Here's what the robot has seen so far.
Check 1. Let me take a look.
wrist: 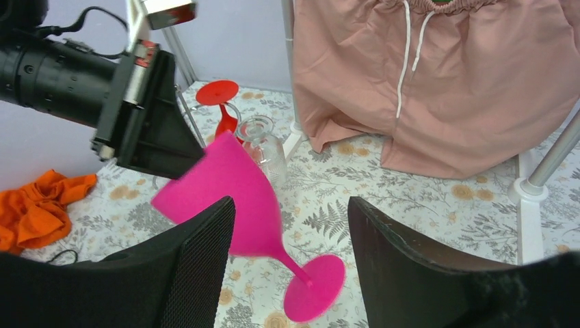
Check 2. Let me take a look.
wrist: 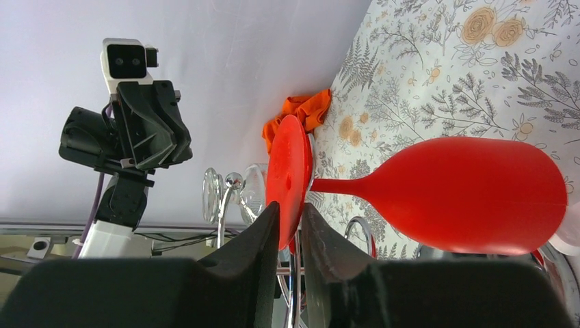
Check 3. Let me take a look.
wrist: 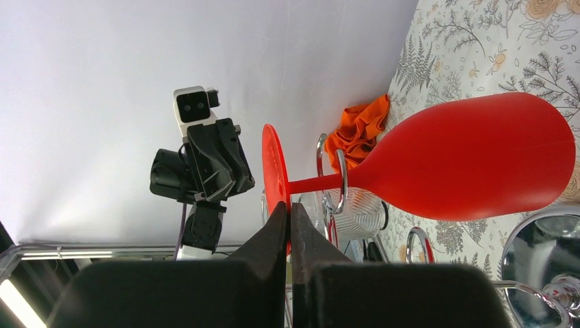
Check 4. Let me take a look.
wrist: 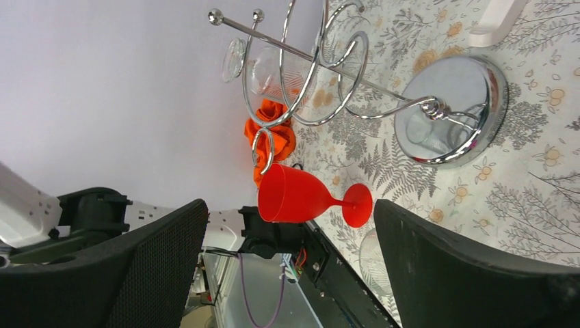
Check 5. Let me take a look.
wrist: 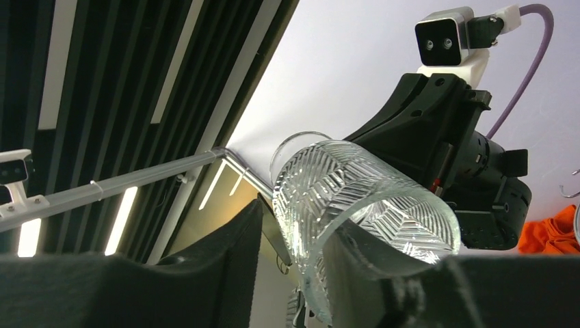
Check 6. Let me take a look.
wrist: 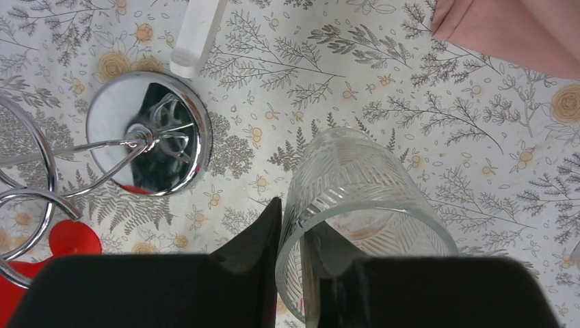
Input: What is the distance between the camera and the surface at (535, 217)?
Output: 33.5 cm
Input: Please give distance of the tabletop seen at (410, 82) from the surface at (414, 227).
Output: 22.6 cm
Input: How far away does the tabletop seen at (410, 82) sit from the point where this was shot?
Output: 31.2 cm
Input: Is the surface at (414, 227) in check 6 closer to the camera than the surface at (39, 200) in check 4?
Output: yes
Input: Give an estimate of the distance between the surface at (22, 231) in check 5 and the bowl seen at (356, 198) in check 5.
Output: 275.7 cm
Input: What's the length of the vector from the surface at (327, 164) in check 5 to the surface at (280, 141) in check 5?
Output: 85.2 cm
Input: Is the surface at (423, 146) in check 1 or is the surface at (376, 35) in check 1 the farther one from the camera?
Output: the surface at (423, 146) in check 1
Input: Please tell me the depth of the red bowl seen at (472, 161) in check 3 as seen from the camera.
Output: 15.7 cm
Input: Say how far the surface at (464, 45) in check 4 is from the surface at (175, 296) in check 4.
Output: 43.2 cm
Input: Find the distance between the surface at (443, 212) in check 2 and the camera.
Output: 16.3 cm
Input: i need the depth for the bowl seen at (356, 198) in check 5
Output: 11.5 cm
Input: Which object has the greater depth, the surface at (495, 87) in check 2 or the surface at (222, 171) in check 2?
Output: the surface at (222, 171) in check 2
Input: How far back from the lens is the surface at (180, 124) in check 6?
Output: 32.1 cm
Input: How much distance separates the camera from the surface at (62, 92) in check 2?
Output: 55.6 cm
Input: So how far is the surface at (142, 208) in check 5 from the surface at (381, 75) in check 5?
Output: 292.5 cm
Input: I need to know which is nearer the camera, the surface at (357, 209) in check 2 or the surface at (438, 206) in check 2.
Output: the surface at (438, 206) in check 2
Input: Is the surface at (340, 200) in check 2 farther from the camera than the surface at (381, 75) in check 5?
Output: no
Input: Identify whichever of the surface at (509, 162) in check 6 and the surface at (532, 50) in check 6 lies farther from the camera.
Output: the surface at (509, 162) in check 6
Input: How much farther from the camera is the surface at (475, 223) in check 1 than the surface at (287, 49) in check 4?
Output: 25.2 cm
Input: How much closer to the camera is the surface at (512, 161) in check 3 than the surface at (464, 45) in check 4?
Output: 22.7 cm
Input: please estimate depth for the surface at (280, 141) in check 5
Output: 98.4 cm
